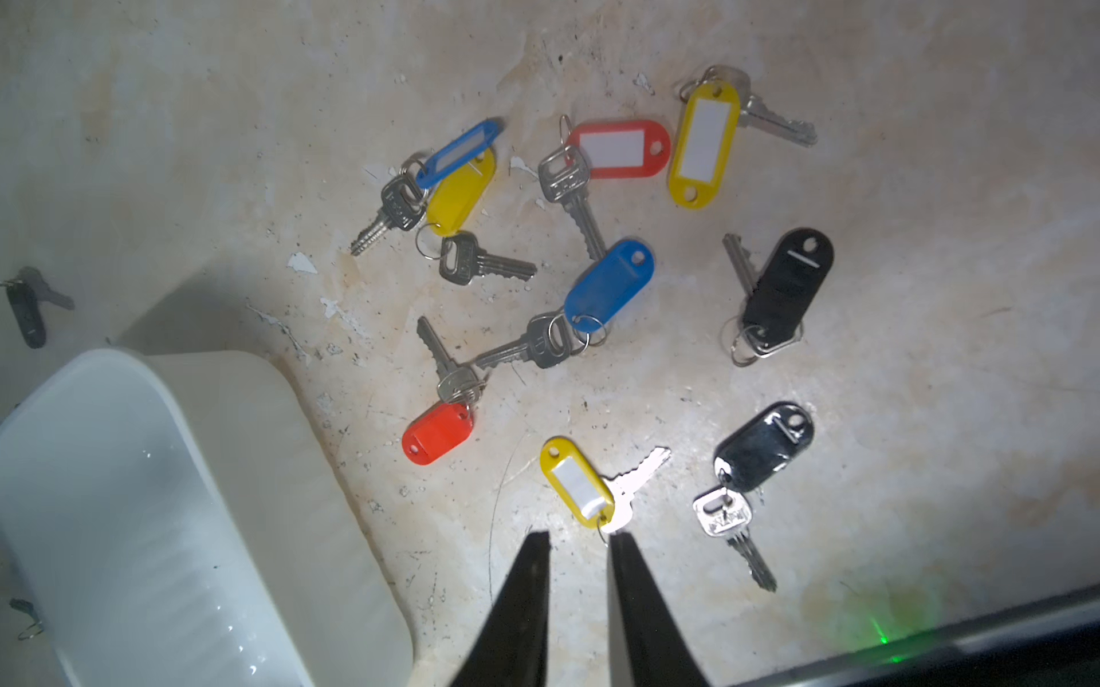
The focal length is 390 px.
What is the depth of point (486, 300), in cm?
20.2
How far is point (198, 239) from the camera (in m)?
0.242
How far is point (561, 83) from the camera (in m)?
0.180
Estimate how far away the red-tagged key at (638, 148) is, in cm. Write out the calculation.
Real span ≈ 3.9 cm
Edges: (582, 151), (670, 147)
Span in pixels = √((670 - 582)² + (151 - 147)²) = 88 px
Distance from the camera = focal length · real span / span in pixels = 390 · 3.9 / 88 = 17.3 cm
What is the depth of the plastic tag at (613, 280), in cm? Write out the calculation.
Real span ≈ 4.8 cm
Edges: (572, 324), (646, 247)
Span in pixels = √((646 - 572)² + (324 - 247)²) = 107 px
Distance from the camera = focal length · real span / span in pixels = 390 · 4.8 / 107 = 17.5 cm
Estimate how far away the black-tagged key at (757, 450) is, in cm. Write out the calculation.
Real span ≈ 4.8 cm
Edges: (719, 479), (808, 413)
Span in pixels = √((808 - 719)² + (479 - 413)²) = 111 px
Distance from the camera = focal length · real span / span in pixels = 390 · 4.8 / 111 = 16.9 cm
